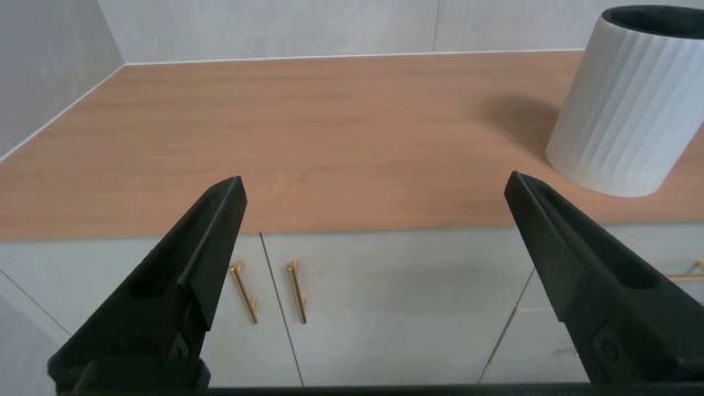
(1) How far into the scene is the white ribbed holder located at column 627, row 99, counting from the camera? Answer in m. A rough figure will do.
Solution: Roughly 0.40 metres.
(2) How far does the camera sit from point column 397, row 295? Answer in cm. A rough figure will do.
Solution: Its depth is about 58 centimetres.
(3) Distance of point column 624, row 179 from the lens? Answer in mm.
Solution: Approximately 444 millimetres.
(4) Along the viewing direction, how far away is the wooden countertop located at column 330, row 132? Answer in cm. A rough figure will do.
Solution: Somewhere near 60 centimetres.
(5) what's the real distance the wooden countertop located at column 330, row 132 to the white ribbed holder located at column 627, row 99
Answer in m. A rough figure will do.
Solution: Close to 0.40 metres.
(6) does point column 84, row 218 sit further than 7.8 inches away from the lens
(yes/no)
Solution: yes
